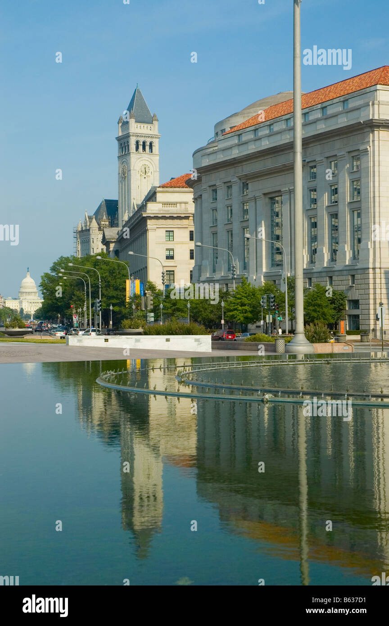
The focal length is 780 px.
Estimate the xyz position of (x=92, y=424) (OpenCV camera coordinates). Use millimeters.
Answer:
(-2024, 2231, 15641)

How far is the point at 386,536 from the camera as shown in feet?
24.3

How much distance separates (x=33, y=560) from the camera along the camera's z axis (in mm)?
6906

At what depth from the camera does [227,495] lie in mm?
9219

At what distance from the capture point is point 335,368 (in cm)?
3086

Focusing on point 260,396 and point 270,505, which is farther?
point 260,396

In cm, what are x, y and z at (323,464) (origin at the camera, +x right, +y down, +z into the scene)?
(181, 213, 1102)

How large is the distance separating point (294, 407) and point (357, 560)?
451 inches

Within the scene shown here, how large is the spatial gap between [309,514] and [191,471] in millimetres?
2760

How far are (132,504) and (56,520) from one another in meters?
0.99

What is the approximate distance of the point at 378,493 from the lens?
922 centimetres

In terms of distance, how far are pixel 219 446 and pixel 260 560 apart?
5.99m

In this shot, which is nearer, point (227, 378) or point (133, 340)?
point (227, 378)

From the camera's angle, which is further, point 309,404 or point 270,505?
point 309,404

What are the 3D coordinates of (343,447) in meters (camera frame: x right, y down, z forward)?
(2.35, 2.13, 12.41)

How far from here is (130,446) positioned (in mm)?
12805

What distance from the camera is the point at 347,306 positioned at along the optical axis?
249ft

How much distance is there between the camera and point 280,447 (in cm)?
1249

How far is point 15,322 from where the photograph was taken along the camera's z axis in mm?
77750

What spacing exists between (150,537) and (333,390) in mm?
13653

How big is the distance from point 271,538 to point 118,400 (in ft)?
43.4
